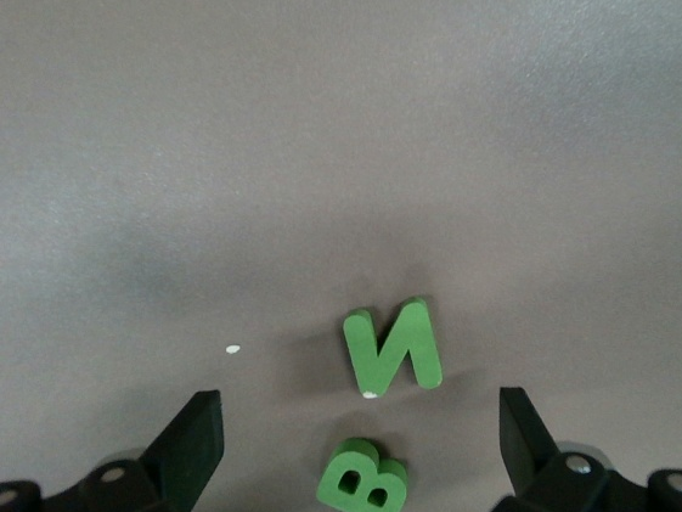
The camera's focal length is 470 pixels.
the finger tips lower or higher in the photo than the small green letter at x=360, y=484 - higher
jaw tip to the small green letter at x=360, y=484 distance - 0.035 m
